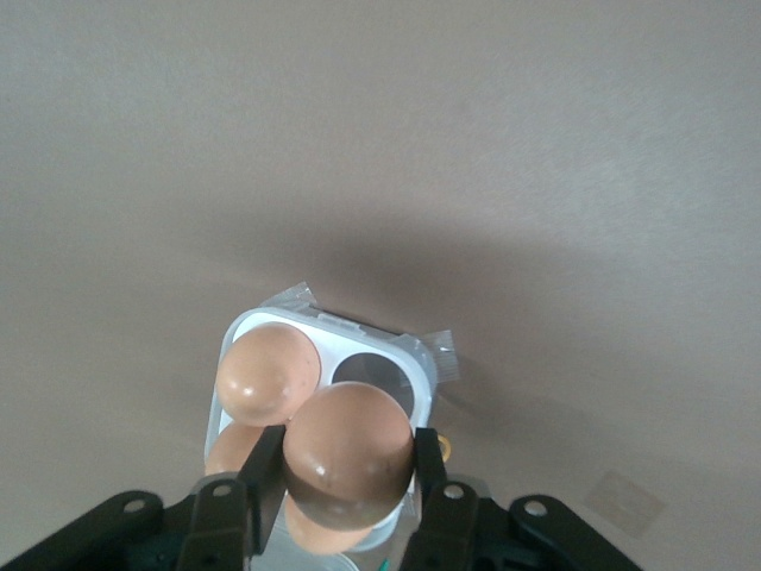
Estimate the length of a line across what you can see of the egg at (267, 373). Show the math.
Physical span ~ 4.6 cm
Opposite edges: (230, 416), (303, 333)
Span in pixels = sqrt((303 - 230)**2 + (416 - 333)**2) = 111 px
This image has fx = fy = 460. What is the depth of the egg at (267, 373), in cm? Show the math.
Distance = focal length * physical span / span in pixels = 460 * 4.6 / 111 = 19.1 cm
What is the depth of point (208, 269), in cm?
25.6
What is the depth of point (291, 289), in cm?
24.5
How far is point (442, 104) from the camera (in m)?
0.213
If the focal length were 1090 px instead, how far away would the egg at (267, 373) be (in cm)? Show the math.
Distance = focal length * physical span / span in pixels = 1090 * 4.6 / 111 = 45.2 cm
